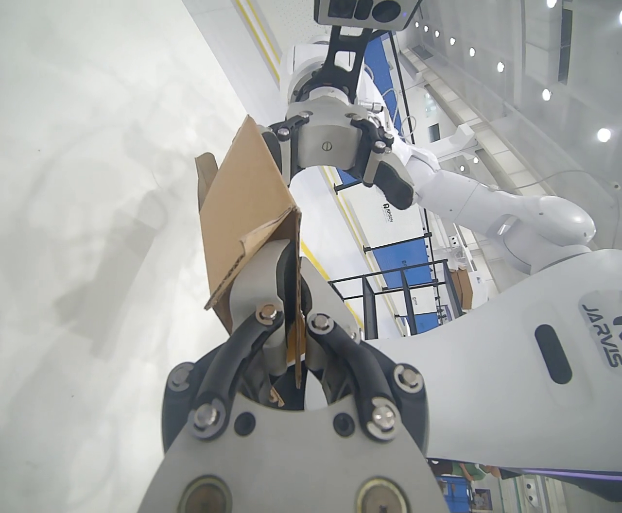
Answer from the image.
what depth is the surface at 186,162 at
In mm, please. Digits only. 340
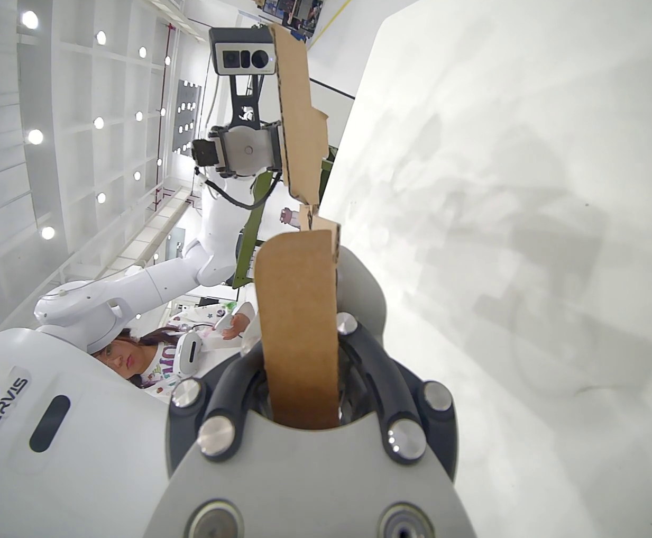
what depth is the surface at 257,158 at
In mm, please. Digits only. 267
